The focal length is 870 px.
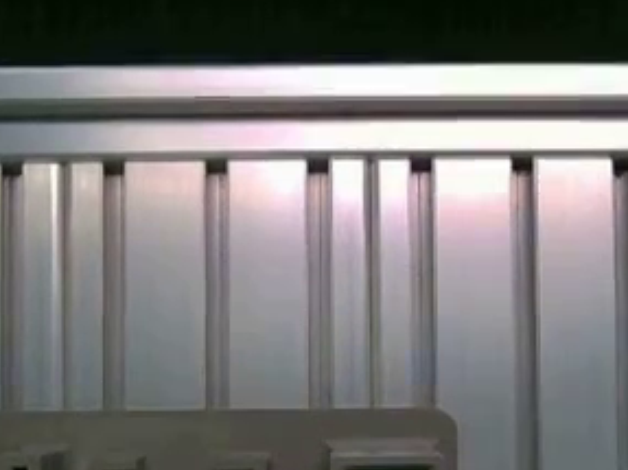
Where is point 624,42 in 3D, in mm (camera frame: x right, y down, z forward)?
(413, -253, 1167)

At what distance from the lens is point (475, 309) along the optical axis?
331 millimetres

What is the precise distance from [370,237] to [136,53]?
930 millimetres

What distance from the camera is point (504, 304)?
33.1 cm

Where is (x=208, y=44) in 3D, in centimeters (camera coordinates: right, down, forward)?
(-13.6, -24.6, 119.6)

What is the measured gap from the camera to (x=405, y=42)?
118.0 centimetres

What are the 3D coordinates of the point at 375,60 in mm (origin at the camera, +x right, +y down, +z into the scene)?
(83, -227, 1183)

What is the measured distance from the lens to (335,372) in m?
0.33

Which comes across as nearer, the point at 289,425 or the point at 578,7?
the point at 289,425

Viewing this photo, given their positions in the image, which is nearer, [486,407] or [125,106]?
[486,407]

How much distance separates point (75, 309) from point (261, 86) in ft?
0.37

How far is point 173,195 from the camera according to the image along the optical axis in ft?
1.13

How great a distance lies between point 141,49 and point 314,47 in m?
0.23

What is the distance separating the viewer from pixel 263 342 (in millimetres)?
333

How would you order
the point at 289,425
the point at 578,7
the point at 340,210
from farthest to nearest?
the point at 578,7 → the point at 340,210 → the point at 289,425

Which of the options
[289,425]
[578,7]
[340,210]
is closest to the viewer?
[289,425]

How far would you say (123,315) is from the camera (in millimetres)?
338

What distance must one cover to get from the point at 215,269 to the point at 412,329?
80 mm

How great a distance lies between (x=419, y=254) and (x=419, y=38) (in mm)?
887

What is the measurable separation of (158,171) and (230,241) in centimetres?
3.9

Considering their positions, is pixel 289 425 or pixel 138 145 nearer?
pixel 289 425

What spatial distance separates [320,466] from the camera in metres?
0.32

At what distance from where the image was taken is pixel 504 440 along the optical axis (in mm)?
323
